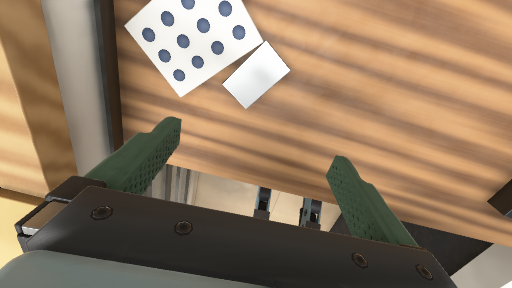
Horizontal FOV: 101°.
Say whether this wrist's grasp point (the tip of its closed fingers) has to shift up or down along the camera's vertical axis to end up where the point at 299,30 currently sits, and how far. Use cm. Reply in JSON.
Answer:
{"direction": "up", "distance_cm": 17.2}

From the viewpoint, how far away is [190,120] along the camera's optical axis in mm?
400

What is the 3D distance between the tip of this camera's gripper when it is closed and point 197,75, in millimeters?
249

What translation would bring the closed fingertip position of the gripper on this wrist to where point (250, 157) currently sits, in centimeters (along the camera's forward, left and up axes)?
(27.9, 1.3, -2.4)

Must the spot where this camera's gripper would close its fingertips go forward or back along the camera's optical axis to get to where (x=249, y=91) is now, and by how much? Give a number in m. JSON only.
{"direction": "forward", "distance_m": 0.204}

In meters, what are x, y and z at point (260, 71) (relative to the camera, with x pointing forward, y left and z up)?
(0.339, -0.007, 0.116)

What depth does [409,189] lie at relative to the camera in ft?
1.456

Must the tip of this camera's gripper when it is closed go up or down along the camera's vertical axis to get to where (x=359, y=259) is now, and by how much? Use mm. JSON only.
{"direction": "down", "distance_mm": 29}

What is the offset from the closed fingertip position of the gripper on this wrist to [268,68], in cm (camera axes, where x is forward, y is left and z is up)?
(18.4, -1.8, 12.4)

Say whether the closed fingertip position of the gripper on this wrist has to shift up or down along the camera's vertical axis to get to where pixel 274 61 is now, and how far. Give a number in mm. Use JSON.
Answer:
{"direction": "up", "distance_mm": 132}

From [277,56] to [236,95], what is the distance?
0.091 metres

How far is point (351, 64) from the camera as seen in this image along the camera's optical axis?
333mm

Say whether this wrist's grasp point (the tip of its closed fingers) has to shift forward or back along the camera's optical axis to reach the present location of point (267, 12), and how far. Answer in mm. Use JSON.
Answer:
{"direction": "forward", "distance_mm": 153}

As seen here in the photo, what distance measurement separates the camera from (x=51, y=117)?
266 mm

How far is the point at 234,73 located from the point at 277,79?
7.0 centimetres

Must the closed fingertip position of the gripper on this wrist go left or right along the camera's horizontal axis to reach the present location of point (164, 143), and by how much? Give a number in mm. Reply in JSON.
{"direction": "left", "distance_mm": 52}

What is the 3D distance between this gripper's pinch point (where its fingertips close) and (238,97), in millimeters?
228

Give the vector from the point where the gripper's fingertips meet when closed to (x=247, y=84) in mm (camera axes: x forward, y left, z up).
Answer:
(198, 16, 102)

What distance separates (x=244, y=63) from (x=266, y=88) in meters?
0.053

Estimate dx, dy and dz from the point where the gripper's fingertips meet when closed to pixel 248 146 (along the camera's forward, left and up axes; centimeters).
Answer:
(26.6, 1.6, -0.1)
